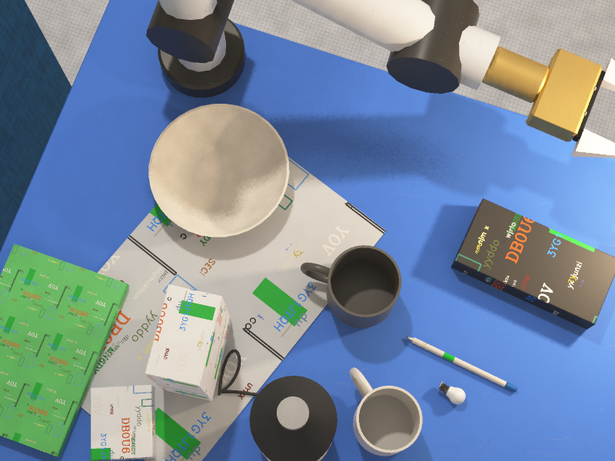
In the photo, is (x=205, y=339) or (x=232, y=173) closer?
(x=205, y=339)

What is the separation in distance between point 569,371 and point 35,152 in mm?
1055

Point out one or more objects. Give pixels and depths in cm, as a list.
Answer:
- bottle [293, 419]: 95.5 cm

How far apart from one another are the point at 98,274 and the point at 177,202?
0.134 metres

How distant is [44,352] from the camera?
1.264 m

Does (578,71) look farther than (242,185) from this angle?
No

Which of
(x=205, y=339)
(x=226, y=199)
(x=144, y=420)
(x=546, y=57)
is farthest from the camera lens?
(x=546, y=57)

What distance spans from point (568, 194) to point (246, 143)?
42.3 centimetres

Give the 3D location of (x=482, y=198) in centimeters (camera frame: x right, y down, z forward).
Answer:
(22.6, -4.1, 133.7)

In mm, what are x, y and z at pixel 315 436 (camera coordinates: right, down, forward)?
(8, 199, 999)

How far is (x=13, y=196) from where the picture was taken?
1.831 m

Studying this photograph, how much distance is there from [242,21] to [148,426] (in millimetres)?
1392

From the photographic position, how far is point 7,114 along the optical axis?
168.6cm

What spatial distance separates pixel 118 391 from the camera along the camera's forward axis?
123.8 cm

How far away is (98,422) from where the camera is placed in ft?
4.031

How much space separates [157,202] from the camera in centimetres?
128.6

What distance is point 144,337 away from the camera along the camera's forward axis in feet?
4.213

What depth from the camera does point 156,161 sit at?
4.292 ft
